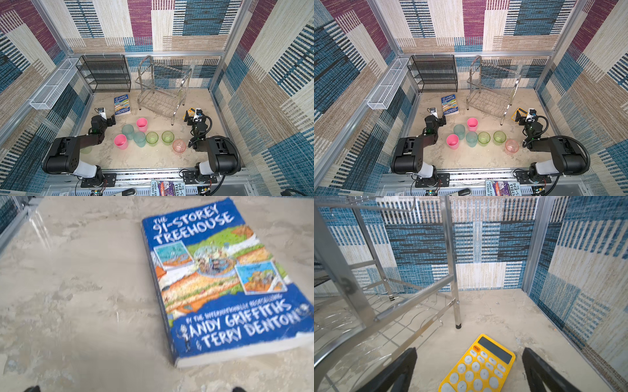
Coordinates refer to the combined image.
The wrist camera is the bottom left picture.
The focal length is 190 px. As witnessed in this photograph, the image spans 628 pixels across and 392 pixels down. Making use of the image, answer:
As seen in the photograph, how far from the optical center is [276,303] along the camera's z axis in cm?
19.7

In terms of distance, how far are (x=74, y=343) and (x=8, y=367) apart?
0.063 m

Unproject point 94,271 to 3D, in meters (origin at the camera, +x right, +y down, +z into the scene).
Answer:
(-0.083, -0.028, 0.245)

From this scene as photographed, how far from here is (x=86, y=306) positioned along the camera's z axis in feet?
0.704

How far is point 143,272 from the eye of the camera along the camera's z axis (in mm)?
249

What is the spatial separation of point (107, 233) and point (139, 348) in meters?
0.179

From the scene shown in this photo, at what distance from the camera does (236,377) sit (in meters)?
0.187

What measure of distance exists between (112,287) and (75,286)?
0.046 meters

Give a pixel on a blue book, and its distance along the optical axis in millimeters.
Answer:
[222, 281], 214 millimeters

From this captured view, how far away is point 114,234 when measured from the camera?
290 millimetres

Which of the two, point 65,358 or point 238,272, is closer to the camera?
point 65,358

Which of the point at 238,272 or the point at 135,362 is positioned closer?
the point at 135,362

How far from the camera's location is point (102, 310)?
0.700 ft

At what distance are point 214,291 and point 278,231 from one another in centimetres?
18.9

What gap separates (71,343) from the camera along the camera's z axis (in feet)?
0.619

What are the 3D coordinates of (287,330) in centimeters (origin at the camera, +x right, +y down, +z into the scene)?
(10.9, 2.8, 18.1)

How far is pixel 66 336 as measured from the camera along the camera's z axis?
0.193 meters
